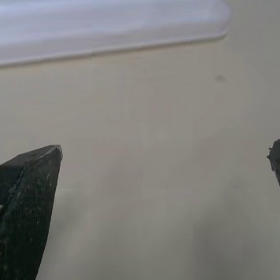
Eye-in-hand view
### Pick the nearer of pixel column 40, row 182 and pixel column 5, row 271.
Pixel column 5, row 271

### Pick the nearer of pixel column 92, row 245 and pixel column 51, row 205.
Pixel column 51, row 205

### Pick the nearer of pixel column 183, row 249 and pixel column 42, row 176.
Pixel column 42, row 176

